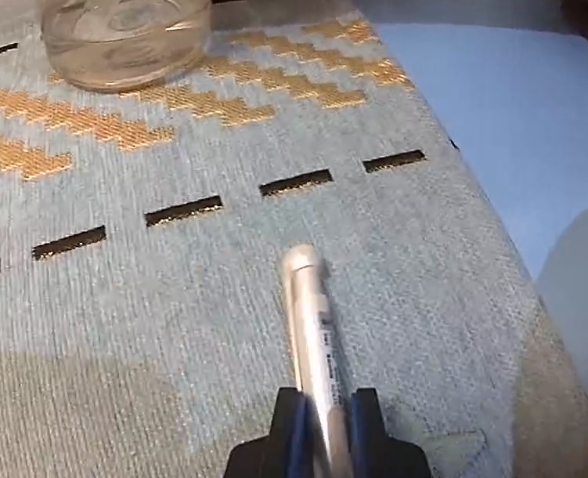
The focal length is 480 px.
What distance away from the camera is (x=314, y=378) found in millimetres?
126

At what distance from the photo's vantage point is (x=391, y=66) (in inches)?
8.37

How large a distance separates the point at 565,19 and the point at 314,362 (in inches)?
12.86

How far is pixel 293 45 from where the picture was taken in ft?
0.702

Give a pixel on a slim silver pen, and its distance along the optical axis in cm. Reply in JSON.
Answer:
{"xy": [319, 365], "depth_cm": 12.8}

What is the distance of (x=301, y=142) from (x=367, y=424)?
0.112m

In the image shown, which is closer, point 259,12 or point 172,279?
point 172,279

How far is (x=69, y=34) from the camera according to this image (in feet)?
0.569

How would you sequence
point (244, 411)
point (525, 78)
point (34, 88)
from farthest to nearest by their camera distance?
1. point (525, 78)
2. point (34, 88)
3. point (244, 411)

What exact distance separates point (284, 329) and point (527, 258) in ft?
0.326

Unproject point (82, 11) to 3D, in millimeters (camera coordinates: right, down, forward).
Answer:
(-85, -92, 165)

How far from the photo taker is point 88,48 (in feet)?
0.576

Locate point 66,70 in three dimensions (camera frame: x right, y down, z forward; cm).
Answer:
(-10.0, -7.4, 18.5)

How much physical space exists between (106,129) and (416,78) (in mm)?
142

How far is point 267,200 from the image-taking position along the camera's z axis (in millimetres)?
166

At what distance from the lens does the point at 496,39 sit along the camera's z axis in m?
0.259

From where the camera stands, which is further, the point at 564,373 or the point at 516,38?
the point at 516,38

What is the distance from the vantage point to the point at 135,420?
12.3 centimetres
